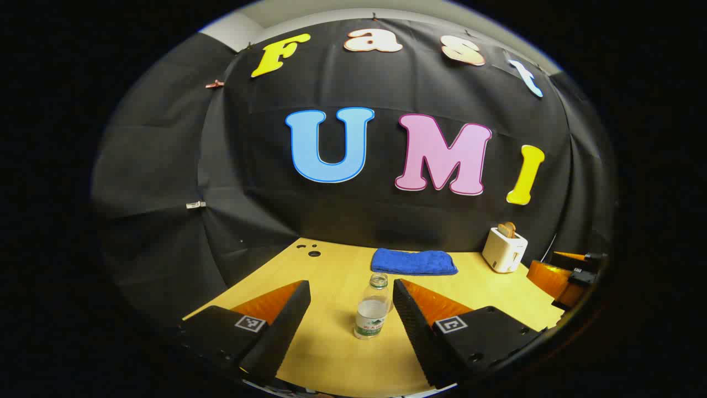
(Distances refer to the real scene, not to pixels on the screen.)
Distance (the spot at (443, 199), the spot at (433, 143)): 0.25 m.
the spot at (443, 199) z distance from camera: 0.63 m.
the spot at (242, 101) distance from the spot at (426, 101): 0.83 m.
